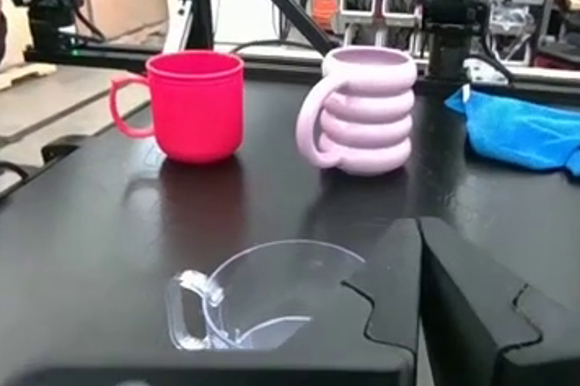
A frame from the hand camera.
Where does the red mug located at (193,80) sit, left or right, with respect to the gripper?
left
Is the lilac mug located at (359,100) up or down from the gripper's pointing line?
down
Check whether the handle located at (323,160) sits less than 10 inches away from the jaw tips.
nope
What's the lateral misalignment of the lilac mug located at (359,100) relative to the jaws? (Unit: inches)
left 0.6
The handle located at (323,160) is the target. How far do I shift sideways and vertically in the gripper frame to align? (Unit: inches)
left 1.9 and down 4.6
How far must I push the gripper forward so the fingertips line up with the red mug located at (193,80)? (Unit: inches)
13.8
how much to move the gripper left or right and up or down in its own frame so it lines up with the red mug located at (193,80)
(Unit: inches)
left 6.3 and down 2.0
